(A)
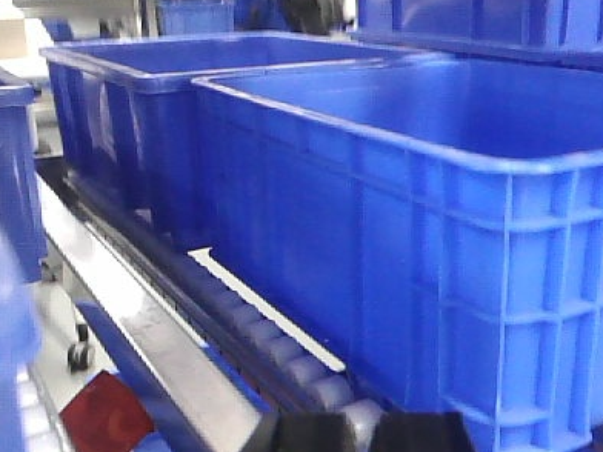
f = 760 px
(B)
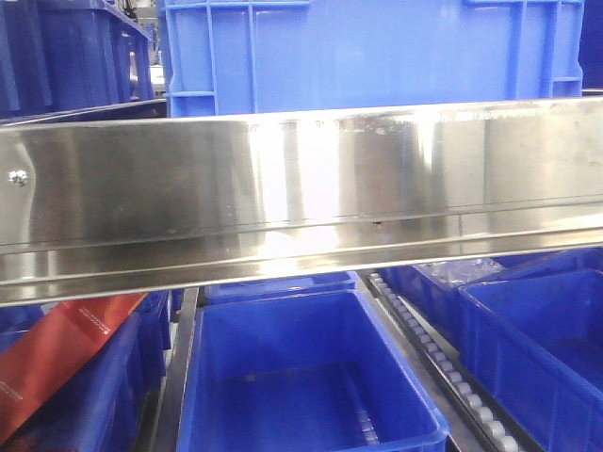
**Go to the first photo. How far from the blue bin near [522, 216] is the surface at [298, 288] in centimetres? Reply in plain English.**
roughly 23.8cm

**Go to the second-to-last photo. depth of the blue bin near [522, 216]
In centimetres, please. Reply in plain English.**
It's about 33.8cm away.

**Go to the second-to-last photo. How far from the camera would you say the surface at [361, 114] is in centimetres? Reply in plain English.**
The depth is 75.4cm.

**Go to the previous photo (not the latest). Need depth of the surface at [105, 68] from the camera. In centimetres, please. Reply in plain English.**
Roughly 75.8cm.

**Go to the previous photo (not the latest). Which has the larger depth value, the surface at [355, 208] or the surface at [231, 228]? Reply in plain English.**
I think the surface at [231, 228].

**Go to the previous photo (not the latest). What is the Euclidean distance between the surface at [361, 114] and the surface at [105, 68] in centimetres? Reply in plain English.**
roughly 25.1cm

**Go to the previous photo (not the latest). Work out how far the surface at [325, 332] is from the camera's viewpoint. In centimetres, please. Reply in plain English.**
I'd say 51.7cm.

